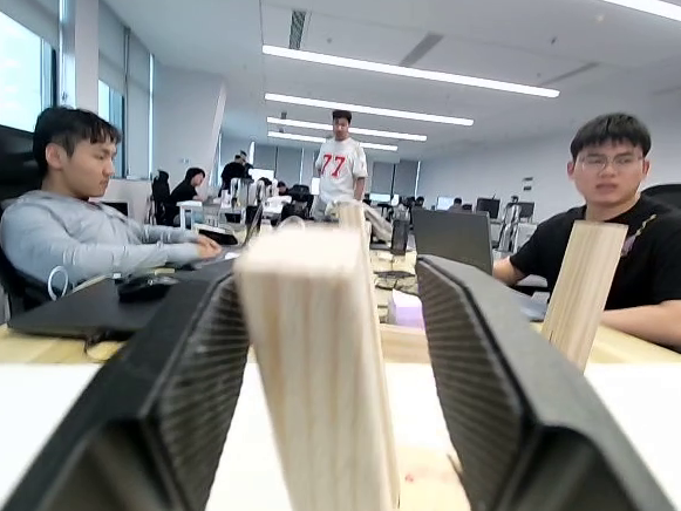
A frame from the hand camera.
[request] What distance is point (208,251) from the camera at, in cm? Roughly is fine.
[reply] 115
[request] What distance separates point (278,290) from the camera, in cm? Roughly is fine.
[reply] 8
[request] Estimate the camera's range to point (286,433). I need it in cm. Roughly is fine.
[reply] 9
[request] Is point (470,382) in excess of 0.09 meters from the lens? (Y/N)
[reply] N
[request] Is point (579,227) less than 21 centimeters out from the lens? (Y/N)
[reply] N
